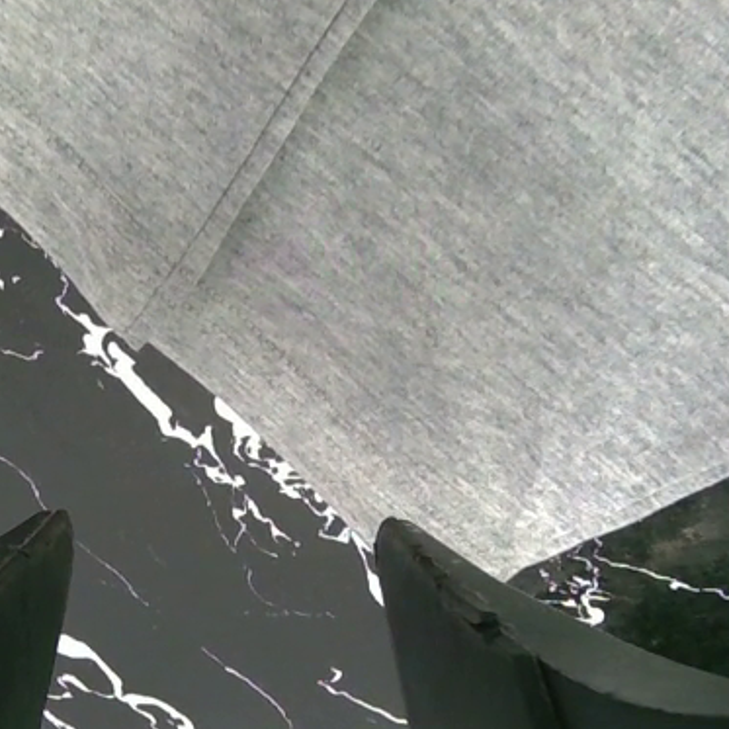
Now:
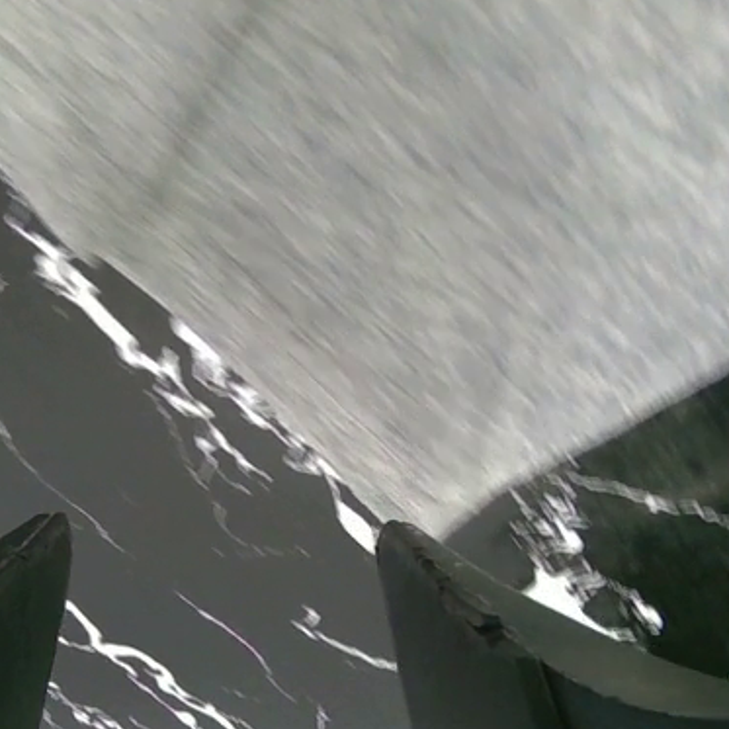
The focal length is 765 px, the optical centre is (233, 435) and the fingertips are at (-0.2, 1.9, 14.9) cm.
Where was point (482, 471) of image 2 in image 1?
[511, 551]
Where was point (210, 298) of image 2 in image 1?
[251, 381]
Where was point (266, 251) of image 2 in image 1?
[309, 341]
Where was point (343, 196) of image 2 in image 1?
[386, 295]
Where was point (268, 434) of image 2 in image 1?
[302, 507]
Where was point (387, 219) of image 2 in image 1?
[428, 318]
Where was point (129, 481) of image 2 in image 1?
[161, 543]
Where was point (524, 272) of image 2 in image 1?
[559, 372]
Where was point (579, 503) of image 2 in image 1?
[603, 580]
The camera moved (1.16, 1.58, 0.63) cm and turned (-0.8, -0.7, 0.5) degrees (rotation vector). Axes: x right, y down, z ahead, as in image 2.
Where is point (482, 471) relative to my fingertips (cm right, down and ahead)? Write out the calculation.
Match in image 1: (511, 551)
Lens distortion: small
With the camera's turn undone = (511, 551) rotated by (0.8, 0.7, -0.5) degrees = (522, 538)
Parallax in y = 538 - 471 = 67 px
Pixels from centre = 538 - 435 = 103 px
Depth = (focal length · move down - pixels from centre · move ahead) / parallax = (765 · 1.58 - 103 · 0.63) / 67 = (1208.7 - 64.89) / 67 = 1143.81 / 67 = 17.1 cm
Right of the camera = (x - centre x) · depth / focal length = (482 - 233) · 17.1 / 765 = 5.6 cm
Down from the camera = (y - centre y) · depth / focal length = (471 - 435) · 17.1 / 765 = 0.8 cm
Offset = (right, down, depth) - fingertips = (5.6, 0.8, 17.1) - (-0.2, 1.9, 14.9) = (5.8, -1.1, 2.2) cm
Between the fingers? no
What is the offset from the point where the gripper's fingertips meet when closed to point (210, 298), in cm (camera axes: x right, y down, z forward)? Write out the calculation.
Match in image 1: (251, 381)
Lens distortion: small
With the camera's turn undone = (251, 381) rotated by (0.8, 0.7, -0.5) degrees = (260, 370)
Parallax in y = 370 - 298 = 72 px
Pixels from centre = 370 - 435 = -65 px
Depth = (focal length · move down - pixels from centre · move ahead) / parallax = (765 · 1.58 - (-65) · 0.63) / 72 = (1208.7 - (-40.95)) / 72 = 1249.65 / 72 = 17.4 cm
Right of the camera = (x - centre x) · depth / focal length = (210 - 233) · 17.4 / 765 = -0.5 cm
Down from the camera = (y - centre y) · depth / focal length = (298 - 435) · 17.4 / 765 = -3.1 cm
Offset = (right, down, depth) - fingertips = (-0.5, -3.1, 17.4) - (-0.2, 1.9, 14.9) = (-0.3, -5.0, 2.5) cm
Between the fingers? no
